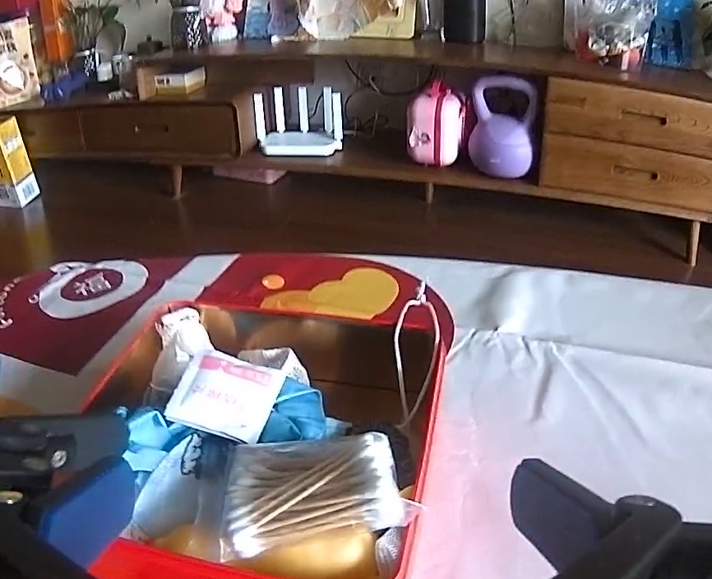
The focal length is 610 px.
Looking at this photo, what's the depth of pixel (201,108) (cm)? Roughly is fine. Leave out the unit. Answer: 165
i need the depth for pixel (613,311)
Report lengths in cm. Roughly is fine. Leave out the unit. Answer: 47
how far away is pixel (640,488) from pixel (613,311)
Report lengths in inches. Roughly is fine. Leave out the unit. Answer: 7
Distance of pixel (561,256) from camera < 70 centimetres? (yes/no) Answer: no
